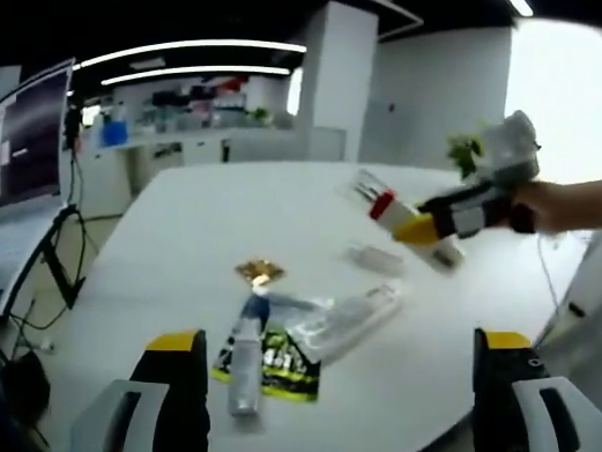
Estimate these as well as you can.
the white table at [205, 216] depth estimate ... 56.4cm
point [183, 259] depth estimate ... 40.4cm
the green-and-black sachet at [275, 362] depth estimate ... 23.8cm
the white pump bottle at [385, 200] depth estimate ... 25.2cm
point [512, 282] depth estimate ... 36.6cm
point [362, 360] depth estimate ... 24.6cm
